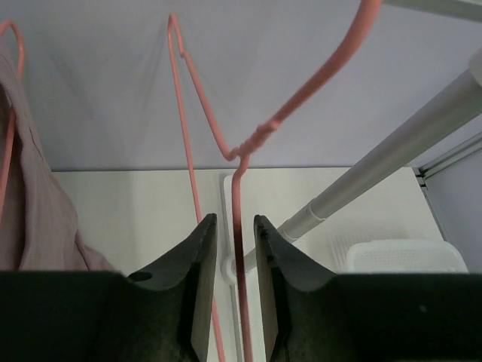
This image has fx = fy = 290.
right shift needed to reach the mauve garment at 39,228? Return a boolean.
false
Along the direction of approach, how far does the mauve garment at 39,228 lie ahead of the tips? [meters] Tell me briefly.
0.056 meters forward.
